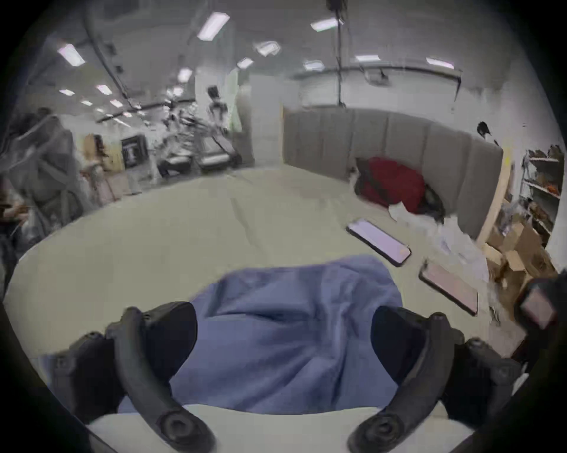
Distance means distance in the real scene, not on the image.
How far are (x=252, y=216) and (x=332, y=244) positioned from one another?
230 millimetres

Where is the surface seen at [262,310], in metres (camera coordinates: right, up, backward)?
(-0.026, -0.102, -0.188)

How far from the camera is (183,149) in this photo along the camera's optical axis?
8.862 feet

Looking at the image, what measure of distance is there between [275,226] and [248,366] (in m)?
0.315

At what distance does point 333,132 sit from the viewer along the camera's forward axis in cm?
69.4

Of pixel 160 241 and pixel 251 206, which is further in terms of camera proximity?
pixel 251 206

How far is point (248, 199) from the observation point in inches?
22.23

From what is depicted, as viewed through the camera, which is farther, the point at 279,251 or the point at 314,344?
the point at 279,251

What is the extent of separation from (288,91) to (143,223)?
3250 mm

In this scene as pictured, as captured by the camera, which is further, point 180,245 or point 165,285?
point 180,245

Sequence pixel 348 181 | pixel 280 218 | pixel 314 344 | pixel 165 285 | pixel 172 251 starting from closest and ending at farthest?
pixel 314 344 → pixel 165 285 → pixel 172 251 → pixel 280 218 → pixel 348 181

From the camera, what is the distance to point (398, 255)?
30.8 centimetres

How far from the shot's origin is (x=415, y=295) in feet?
0.730

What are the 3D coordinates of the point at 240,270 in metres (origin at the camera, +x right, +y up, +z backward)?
(-0.075, -0.074, -0.275)

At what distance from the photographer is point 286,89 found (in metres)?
2.405

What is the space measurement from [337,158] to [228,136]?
238.7cm

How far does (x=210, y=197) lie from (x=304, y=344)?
0.582 metres

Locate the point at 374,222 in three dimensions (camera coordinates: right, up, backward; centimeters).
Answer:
(26.2, 1.3, -44.6)

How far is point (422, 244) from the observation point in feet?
1.141

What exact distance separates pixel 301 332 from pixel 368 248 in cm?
24.7

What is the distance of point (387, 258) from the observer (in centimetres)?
30.9

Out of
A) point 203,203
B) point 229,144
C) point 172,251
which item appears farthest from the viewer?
point 229,144

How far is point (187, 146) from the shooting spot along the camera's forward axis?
2.715 metres
